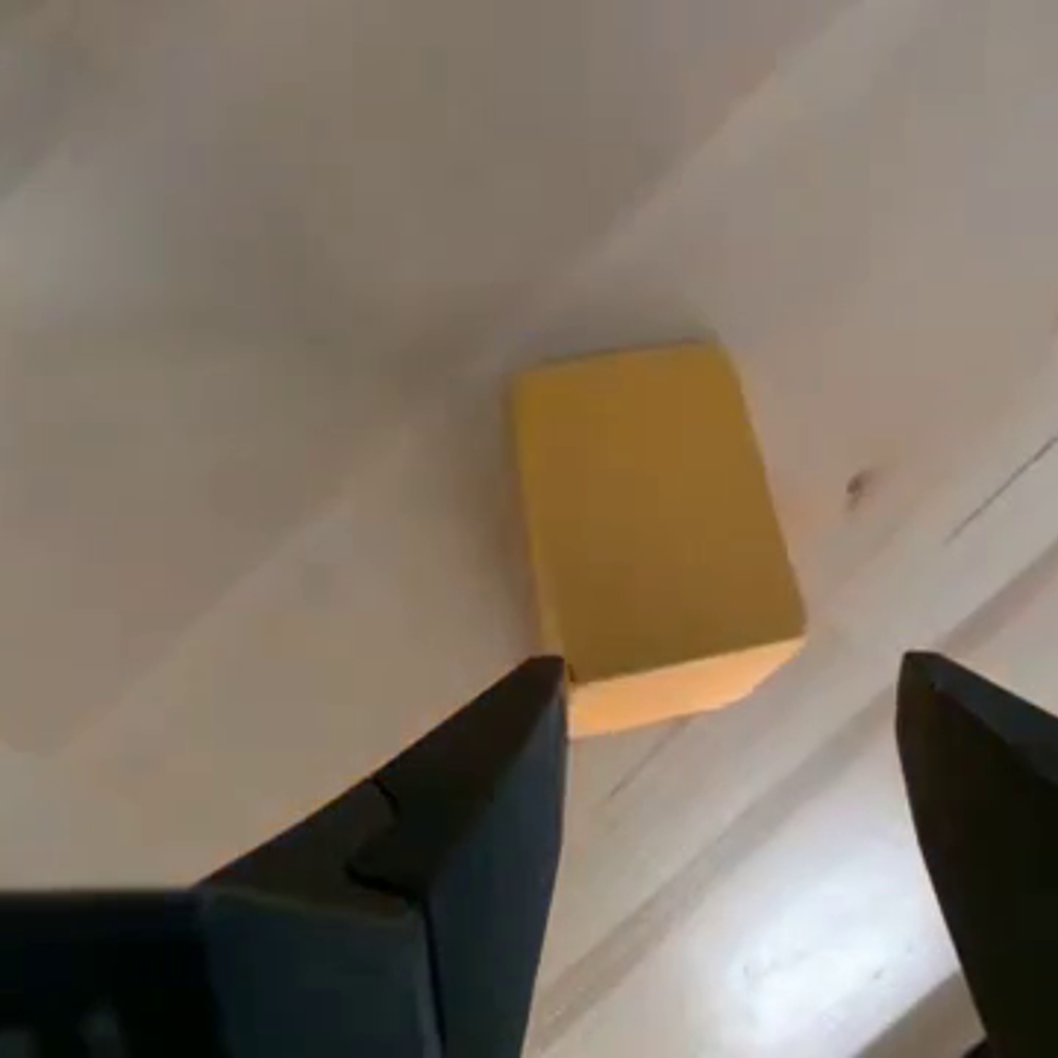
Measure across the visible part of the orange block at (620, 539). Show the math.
True size ≈ 3.1 cm
Opposite edges: (530, 562), (770, 502)
Apparent size = √((770 - 530)² + (562 - 502)²) = 247 px
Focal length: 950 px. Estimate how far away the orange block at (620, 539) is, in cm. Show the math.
Distance = focal length × true size / apparent size = 950 × 3.1 / 247 = 11.9 cm
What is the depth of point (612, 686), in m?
0.113
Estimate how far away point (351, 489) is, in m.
0.124
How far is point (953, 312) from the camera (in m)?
0.139
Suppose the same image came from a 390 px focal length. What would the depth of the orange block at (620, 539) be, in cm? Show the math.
Distance = focal length × true size / apparent size = 390 × 3.1 / 247 = 4.9 cm
